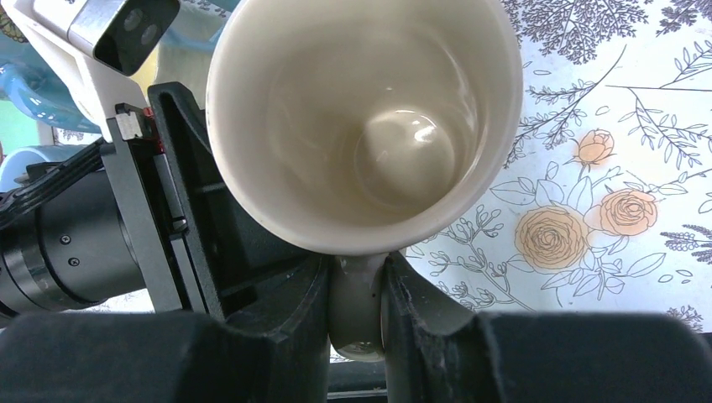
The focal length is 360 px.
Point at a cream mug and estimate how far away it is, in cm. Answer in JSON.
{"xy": [364, 96], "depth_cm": 14.8}
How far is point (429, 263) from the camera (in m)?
0.244
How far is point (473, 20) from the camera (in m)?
0.106
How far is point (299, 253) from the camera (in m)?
0.148
